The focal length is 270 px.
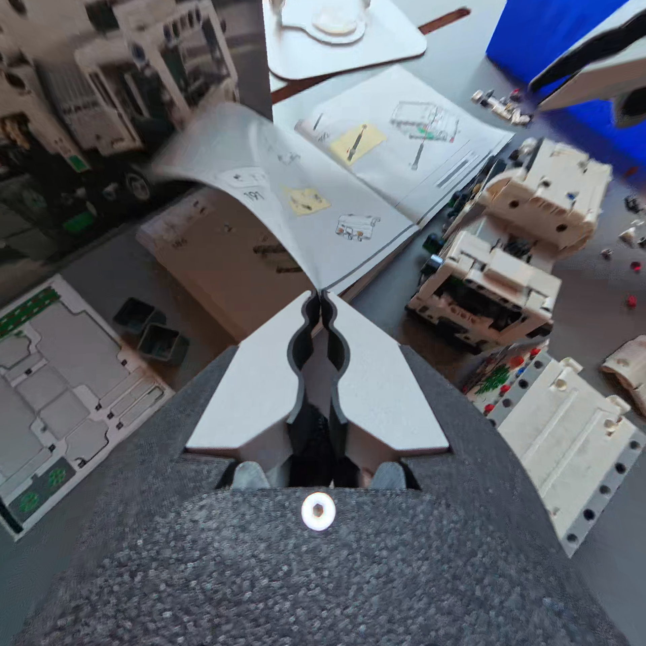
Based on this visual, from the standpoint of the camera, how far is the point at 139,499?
0.180 feet

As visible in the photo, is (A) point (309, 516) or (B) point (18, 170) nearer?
(A) point (309, 516)

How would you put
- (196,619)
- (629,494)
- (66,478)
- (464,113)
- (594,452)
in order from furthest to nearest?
1. (464,113)
2. (629,494)
3. (66,478)
4. (594,452)
5. (196,619)

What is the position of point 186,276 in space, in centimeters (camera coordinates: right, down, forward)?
(-11.6, -4.0, 23.0)

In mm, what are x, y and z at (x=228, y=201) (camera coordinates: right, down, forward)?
(-89, -115, 256)

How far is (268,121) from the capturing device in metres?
0.267

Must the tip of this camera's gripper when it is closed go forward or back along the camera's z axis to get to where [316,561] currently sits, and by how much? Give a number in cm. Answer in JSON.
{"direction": "back", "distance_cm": 10.9}

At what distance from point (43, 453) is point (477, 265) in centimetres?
31.1

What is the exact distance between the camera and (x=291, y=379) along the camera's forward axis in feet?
0.272

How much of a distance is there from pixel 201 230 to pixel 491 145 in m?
0.338

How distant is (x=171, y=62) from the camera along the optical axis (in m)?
0.183

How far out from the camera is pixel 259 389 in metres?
0.080

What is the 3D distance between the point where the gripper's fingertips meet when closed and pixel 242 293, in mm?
101

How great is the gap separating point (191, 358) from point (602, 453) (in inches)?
10.56

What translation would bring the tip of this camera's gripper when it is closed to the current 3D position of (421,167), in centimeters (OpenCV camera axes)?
(10.6, -15.2, 13.7)

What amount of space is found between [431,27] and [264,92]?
331 mm

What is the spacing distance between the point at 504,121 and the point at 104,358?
0.494 meters

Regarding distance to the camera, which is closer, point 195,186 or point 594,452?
point 594,452

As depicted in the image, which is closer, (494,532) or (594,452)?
(494,532)

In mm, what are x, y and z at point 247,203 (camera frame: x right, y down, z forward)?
(-42, -67, 152)

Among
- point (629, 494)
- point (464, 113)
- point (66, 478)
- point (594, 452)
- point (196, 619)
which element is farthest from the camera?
point (464, 113)

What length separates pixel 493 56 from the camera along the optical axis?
1.231 feet

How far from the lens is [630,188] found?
0.313m

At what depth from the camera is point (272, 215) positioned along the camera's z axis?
0.476 feet

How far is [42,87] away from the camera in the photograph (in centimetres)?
14.9

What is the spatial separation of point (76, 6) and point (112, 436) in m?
0.247

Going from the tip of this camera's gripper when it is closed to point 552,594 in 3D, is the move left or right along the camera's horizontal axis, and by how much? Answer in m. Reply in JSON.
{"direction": "right", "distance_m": 0.035}
